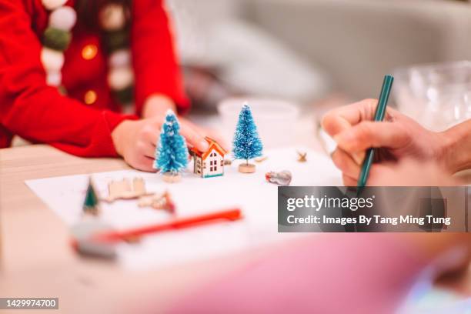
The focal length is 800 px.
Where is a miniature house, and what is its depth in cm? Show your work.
Position in the image: (209, 160)
Endpoints: (202, 177), (216, 141)
Span in the image = √((216 - 202)² + (177 - 141)²) = 39 px
Real span ≈ 4.0 cm
Distance from the camera = focal length × real span / span in the image = 800 × 4.0 / 39 = 82.1 cm
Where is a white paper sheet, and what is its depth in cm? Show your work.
Position in the image: (192, 204)
Endpoints: (62, 218), (339, 183)
Span in the image = √((339 - 62)² + (218 - 183)²) = 279 px
Real span ≈ 26.1 cm
Distance from the camera = focal length × real span / span in the image = 800 × 26.1 / 279 = 74.8 cm
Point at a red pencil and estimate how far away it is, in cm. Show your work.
Position in the image: (168, 225)
Endpoints: (93, 239), (239, 212)
Span in the image = √((239 - 93)² + (239 - 212)²) = 148 px
Real span ≈ 13.1 cm
Distance from the camera = focal length × real span / span in the image = 800 × 13.1 / 148 = 70.8 cm
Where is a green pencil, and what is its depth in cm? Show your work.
Position in the image: (377, 118)
Endpoints: (359, 193), (389, 76)
Span in the image = √((389 - 359)² + (193 - 76)²) = 121 px
Real span ≈ 11.8 cm
Distance from the camera = focal length × real span / span in the image = 800 × 11.8 / 121 = 78.0 cm
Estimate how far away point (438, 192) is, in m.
0.766
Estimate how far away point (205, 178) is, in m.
0.838
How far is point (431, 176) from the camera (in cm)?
77.8
